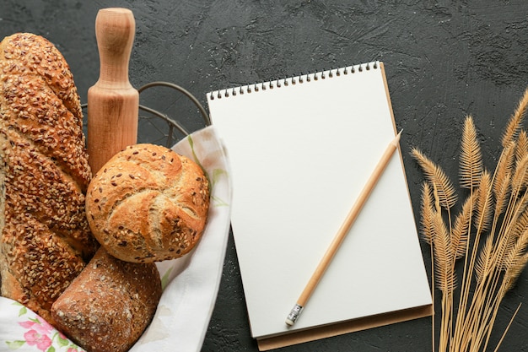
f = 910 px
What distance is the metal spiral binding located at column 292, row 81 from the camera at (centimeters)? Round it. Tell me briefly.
About 78 centimeters.
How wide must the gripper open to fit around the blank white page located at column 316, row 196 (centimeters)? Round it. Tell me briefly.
About 15 centimeters.
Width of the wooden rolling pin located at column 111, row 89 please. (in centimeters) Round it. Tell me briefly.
Around 3 centimeters, I'd say.
